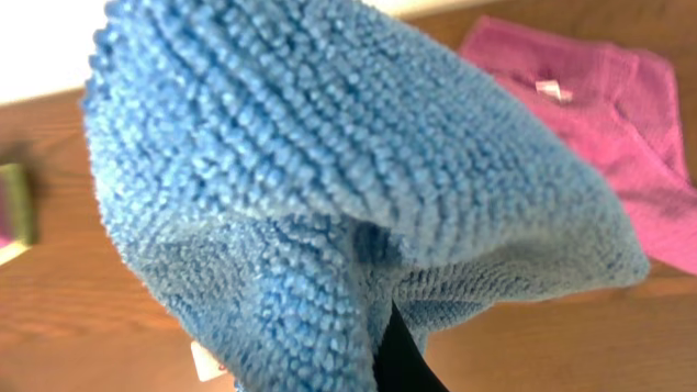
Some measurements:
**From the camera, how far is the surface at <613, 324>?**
35.3cm

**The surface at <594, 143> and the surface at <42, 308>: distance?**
71.9cm

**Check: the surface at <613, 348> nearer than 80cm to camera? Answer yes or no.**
yes

